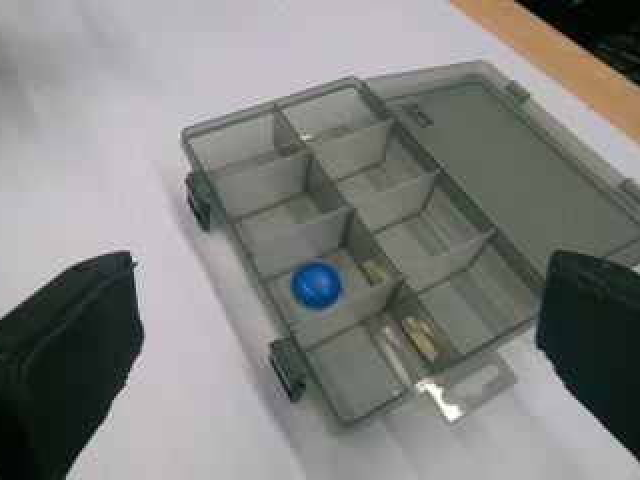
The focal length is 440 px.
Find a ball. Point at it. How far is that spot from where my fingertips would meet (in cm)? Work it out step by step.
Where the fingertips would meet: at (331, 265), depth ≈ 11.2 cm
Ball: at (317, 283), depth ≈ 24.9 cm
Forward = object depth - fingertip depth = 24.9 - 11.2 = 13.7 cm
Right of the fingertips ≈ 0.2 cm
Down from the fingertips ≈ 1.8 cm
Distance = sqrt(forward^2 + right^2 + down^2) = sqrt(13.7^2 + 0.2^2 + 1.8^2) = 13.8 cm
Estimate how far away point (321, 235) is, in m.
0.249
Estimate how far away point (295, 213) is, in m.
0.289
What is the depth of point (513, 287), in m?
0.264
